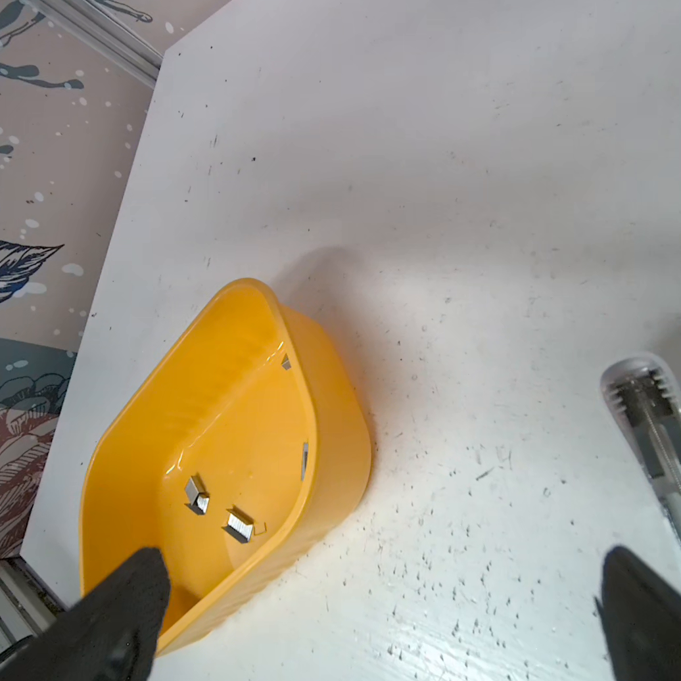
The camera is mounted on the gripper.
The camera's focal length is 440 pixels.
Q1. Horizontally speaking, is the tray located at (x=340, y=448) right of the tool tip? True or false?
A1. False.

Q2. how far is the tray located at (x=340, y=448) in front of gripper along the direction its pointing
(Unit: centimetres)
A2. 12

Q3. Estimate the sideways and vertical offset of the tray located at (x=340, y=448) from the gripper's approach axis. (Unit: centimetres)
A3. left 2 / down 8

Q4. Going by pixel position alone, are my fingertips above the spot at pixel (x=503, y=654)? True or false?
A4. True.

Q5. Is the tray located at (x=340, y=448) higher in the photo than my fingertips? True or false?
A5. True.

